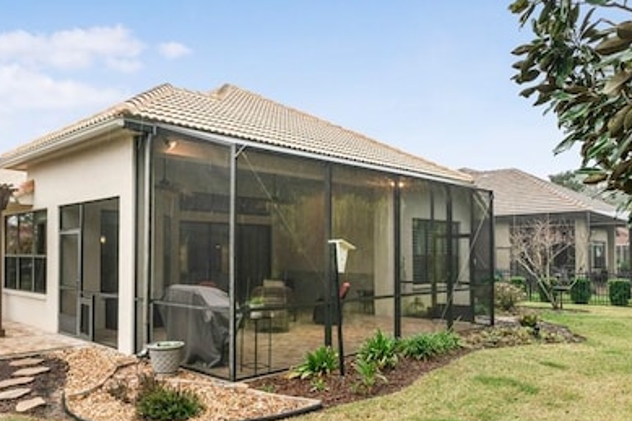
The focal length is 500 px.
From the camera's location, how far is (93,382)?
20.4 ft

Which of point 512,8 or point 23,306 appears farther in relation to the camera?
point 23,306

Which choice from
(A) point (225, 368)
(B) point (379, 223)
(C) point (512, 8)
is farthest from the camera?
(B) point (379, 223)

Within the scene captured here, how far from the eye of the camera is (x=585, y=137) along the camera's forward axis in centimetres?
230

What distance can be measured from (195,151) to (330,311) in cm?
311

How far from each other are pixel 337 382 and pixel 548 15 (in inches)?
210

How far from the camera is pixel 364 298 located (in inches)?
340

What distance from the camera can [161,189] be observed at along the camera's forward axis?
7474 millimetres

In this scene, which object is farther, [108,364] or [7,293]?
[7,293]

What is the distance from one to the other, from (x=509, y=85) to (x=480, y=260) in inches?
371

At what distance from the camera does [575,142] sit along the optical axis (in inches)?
92.4

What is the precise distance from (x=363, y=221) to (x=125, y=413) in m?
5.03

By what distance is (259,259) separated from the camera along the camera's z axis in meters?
6.86

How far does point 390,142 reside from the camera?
1603 centimetres

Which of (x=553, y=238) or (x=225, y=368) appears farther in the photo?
(x=553, y=238)

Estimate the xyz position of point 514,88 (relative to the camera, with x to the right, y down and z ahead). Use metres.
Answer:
(0.94, -0.59, 2.70)

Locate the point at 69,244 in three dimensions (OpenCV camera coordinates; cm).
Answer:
(-481, 66, 917)

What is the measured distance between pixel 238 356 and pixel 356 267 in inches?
108

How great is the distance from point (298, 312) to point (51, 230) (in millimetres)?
5683

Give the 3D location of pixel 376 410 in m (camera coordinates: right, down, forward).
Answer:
(0.64, 2.23, 5.65)

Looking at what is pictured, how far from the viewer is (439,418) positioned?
5464mm

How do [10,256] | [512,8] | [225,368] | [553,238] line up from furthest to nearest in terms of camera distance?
1. [553,238]
2. [10,256]
3. [225,368]
4. [512,8]

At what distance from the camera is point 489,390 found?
6.69 m
